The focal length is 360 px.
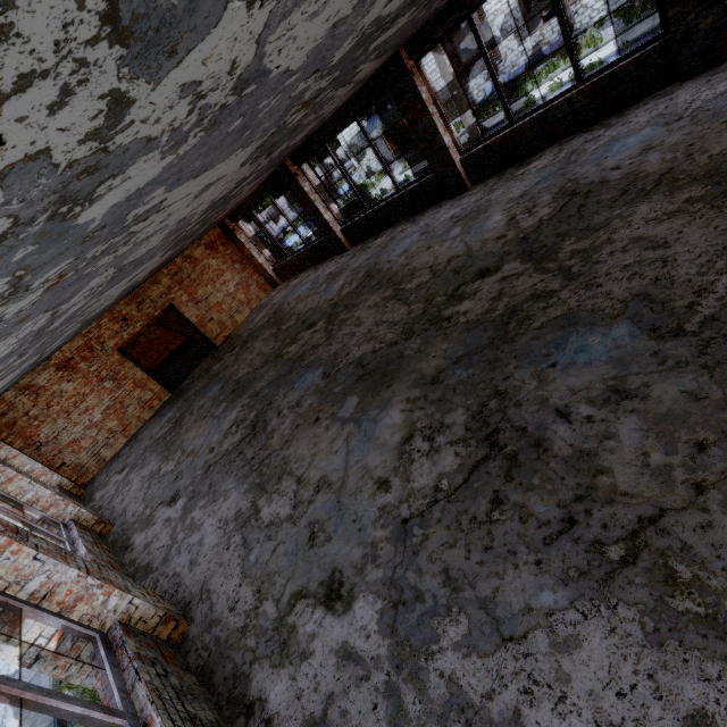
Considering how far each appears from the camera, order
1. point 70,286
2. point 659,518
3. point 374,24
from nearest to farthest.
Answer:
point 659,518
point 374,24
point 70,286

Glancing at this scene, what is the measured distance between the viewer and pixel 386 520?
324 cm

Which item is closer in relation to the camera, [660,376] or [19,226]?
[19,226]

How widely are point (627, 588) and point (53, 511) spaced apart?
846 centimetres

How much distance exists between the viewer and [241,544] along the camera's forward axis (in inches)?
167

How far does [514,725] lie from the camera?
1.85 metres

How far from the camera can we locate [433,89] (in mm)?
7965

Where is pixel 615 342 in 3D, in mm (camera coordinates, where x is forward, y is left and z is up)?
(3135, -2170, 181)

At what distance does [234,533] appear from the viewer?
14.8 feet

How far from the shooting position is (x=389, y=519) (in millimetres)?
3232

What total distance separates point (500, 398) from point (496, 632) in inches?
74.3

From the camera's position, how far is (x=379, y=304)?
699 cm

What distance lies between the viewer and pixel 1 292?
2598mm

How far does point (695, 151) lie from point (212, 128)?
216 inches

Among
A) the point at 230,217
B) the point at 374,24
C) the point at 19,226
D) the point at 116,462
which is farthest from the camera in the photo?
the point at 230,217

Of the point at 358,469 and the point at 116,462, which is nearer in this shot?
the point at 358,469

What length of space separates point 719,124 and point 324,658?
7211 mm

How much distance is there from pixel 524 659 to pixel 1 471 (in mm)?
8116

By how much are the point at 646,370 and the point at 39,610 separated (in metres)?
5.22

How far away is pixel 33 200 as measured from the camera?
1.77m

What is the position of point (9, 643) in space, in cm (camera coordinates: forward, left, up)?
(292, 284, -225)

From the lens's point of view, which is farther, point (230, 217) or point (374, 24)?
point (230, 217)

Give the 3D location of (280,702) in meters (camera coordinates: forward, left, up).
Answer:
(2.65, 0.61, -2.47)
